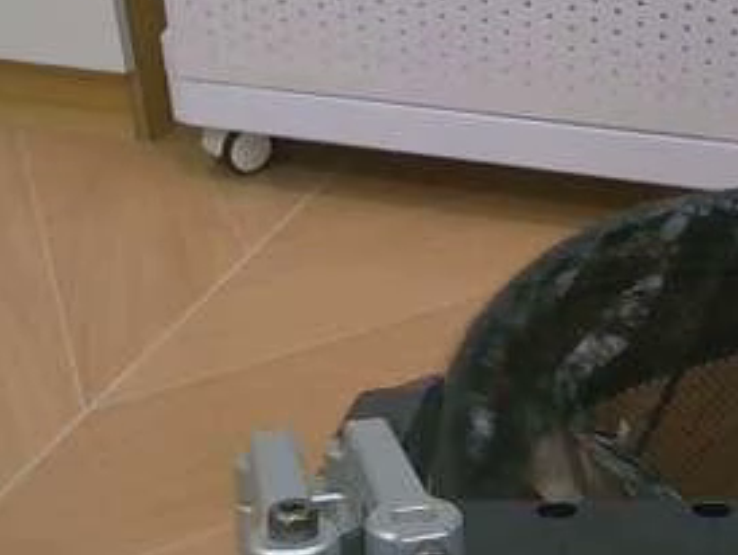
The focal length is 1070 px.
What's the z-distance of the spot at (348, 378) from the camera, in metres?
0.732 metres
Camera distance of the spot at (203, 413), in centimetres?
71.7 centimetres
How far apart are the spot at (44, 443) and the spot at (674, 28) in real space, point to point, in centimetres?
49.8 centimetres
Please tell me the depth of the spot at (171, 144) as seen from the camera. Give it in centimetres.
105.7 centimetres
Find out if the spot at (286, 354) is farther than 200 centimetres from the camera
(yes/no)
no
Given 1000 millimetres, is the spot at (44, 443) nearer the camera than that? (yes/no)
yes
